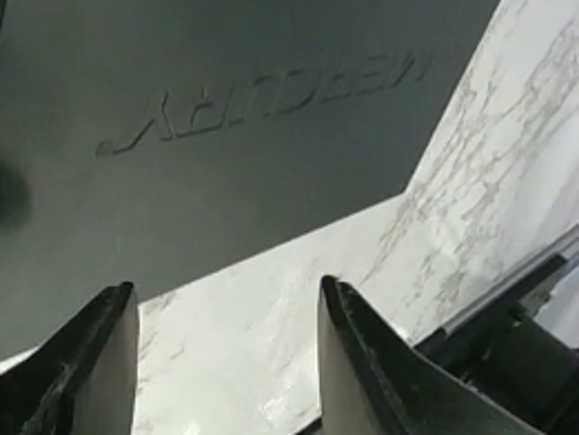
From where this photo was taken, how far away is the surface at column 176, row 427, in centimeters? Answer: Roughly 31.7 centimeters.
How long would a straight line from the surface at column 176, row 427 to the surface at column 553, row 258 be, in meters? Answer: Roughly 0.425 meters.
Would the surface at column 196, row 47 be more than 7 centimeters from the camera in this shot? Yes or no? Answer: Yes.
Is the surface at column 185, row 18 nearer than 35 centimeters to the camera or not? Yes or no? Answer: Yes.
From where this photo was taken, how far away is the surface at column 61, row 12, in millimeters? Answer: Roughly 121 millimeters.
